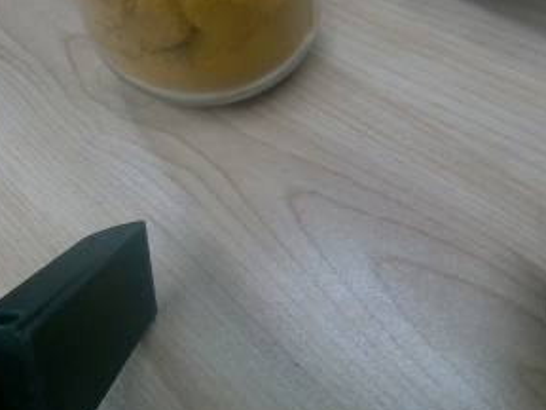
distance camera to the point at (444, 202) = 11 cm
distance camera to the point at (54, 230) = 12 cm
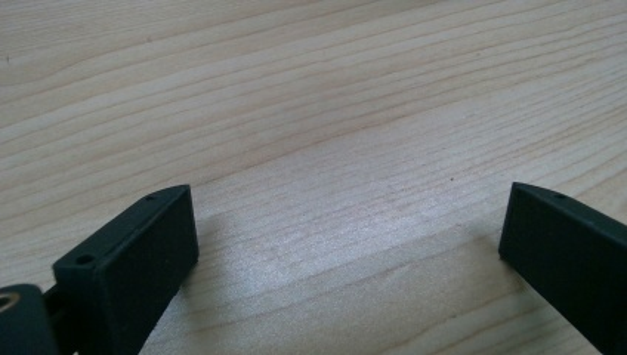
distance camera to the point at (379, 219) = 14 cm
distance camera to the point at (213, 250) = 13 cm
